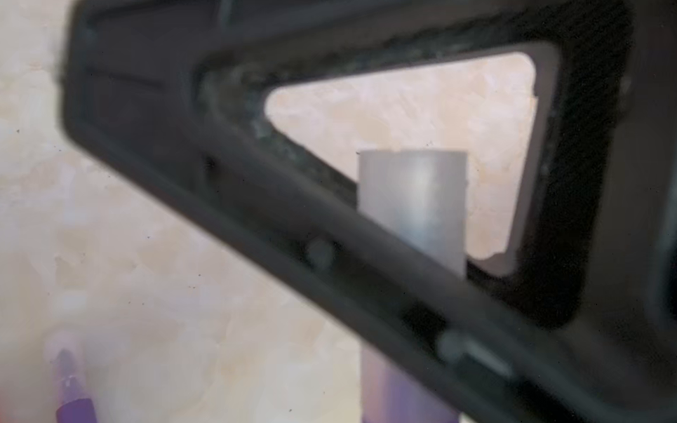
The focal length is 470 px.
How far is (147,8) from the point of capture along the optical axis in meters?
0.054

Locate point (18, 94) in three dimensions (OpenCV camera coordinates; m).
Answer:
(-0.207, -0.073, 0.345)

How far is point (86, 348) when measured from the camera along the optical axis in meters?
0.274

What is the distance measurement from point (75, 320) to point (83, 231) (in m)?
0.052

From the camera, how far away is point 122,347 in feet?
0.913

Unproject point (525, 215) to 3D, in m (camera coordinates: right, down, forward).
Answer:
(0.031, 0.001, 0.074)

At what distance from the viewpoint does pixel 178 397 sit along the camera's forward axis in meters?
0.272

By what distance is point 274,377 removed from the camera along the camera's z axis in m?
0.288

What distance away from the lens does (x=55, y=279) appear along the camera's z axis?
0.949 ft

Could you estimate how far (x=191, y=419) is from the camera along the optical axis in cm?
26.7

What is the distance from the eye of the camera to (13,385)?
0.849 ft

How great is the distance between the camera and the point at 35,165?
1.055 feet

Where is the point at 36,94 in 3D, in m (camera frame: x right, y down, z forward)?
(-0.198, -0.074, 0.348)
